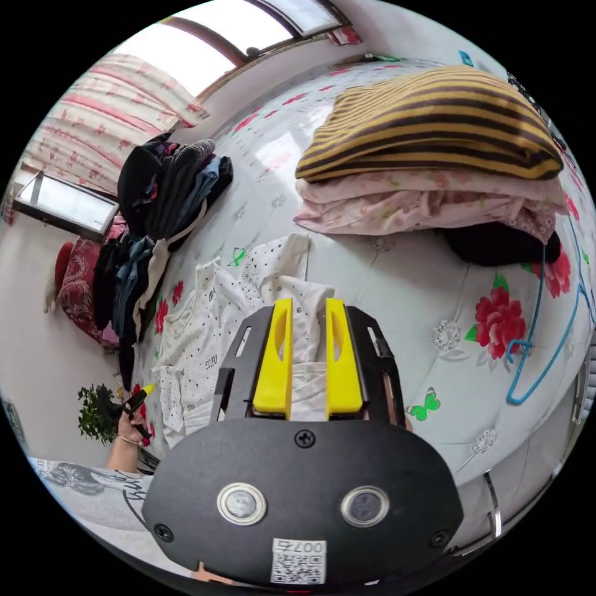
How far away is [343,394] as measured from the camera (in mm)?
63

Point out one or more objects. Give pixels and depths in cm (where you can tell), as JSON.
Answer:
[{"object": "yellow-brown striped garment", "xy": [428, 123]}, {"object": "blue hanger", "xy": [546, 347]}, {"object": "shirt", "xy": [205, 323], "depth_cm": 38.9}]

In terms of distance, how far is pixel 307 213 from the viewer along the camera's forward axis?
28.9 centimetres

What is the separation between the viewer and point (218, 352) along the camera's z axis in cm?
34.5

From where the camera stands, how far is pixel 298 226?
31.1cm

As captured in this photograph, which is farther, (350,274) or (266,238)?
(266,238)

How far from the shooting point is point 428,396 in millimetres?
160

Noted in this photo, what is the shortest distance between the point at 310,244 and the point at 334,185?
106mm

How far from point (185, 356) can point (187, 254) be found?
1.241 feet

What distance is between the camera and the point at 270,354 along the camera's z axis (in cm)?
8.1

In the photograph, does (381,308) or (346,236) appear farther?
(346,236)

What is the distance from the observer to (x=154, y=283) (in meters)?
0.638

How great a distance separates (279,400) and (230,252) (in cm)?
41.8

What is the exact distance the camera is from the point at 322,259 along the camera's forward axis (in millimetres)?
270

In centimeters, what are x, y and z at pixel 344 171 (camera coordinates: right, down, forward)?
(5.9, -17.4, 18.4)

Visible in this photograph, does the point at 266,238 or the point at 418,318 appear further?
the point at 266,238

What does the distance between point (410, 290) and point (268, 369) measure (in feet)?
0.679

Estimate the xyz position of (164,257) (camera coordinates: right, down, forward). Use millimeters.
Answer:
(-625, -219, 646)
